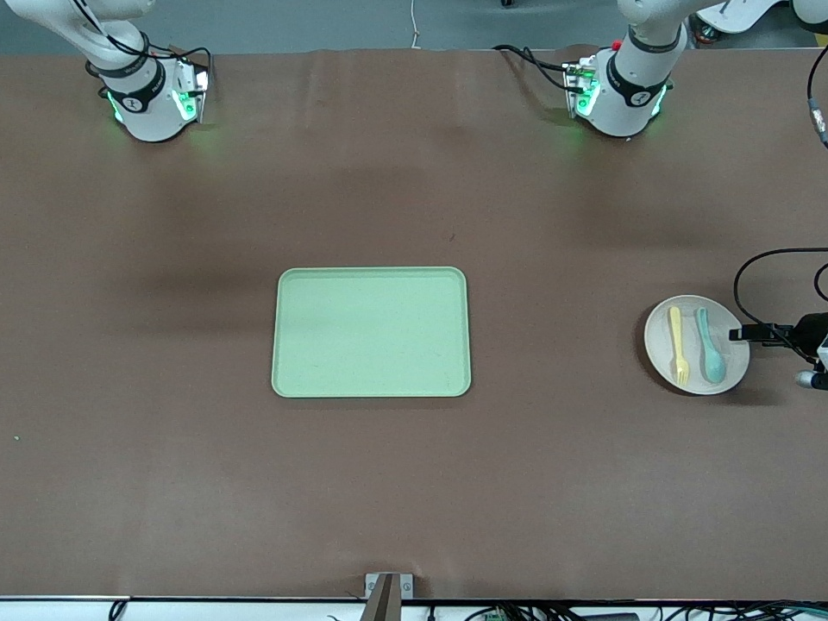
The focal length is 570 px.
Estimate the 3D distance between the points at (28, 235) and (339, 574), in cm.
96.0
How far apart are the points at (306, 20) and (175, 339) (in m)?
1.947
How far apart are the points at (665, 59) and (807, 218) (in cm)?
47.9
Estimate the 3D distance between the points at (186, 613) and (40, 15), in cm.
105.7
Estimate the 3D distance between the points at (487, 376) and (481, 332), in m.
0.089
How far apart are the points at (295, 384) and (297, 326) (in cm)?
11.8
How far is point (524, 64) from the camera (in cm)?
136.5
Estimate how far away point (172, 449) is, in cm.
106.2
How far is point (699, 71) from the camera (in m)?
1.351
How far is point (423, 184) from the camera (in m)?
1.248
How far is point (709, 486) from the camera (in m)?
1.017
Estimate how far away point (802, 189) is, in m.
1.236
